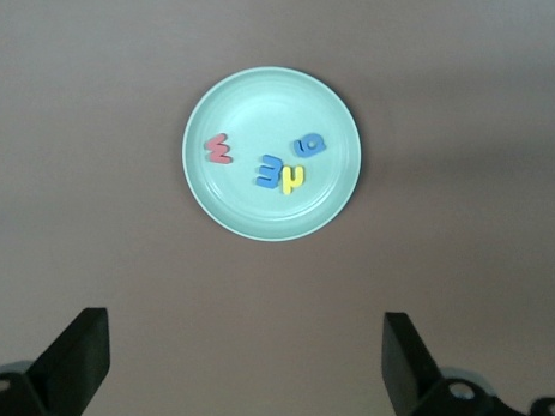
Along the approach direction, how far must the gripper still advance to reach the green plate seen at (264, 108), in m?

0.376 metres

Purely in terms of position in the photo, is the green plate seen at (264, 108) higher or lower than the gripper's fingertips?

higher

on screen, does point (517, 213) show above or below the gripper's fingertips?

above

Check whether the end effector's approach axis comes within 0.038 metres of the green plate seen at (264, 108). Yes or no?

no

